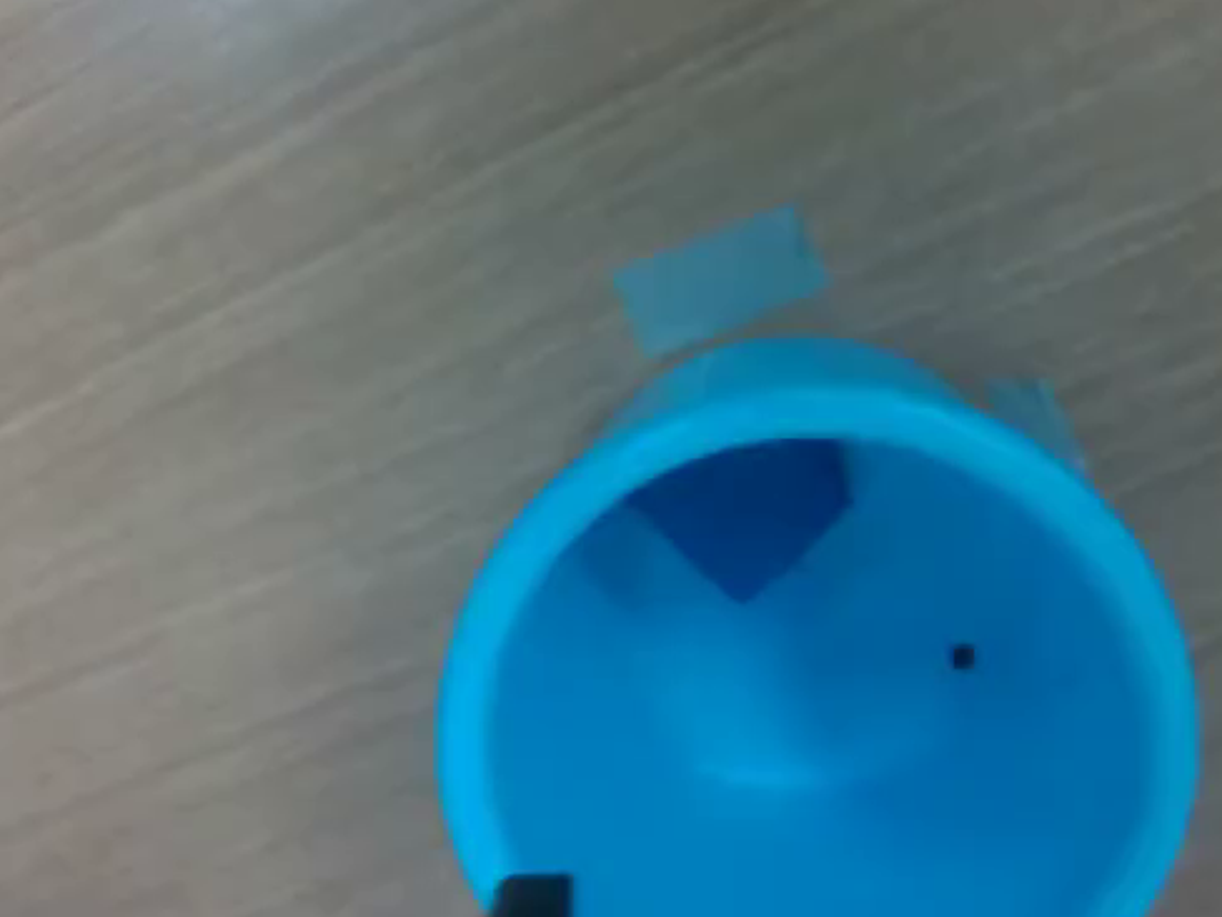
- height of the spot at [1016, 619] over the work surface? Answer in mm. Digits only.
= 15
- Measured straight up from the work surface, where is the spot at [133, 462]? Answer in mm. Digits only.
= 0
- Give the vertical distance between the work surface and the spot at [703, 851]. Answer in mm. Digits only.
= 32
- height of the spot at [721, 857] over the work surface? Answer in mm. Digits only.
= 32
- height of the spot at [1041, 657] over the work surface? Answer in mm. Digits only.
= 25
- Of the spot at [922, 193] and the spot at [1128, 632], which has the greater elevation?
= spot at [1128, 632]
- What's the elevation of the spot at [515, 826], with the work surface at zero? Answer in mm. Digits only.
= 68
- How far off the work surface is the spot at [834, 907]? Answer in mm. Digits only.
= 45
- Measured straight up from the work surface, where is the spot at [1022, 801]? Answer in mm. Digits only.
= 44
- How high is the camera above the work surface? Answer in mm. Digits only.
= 256
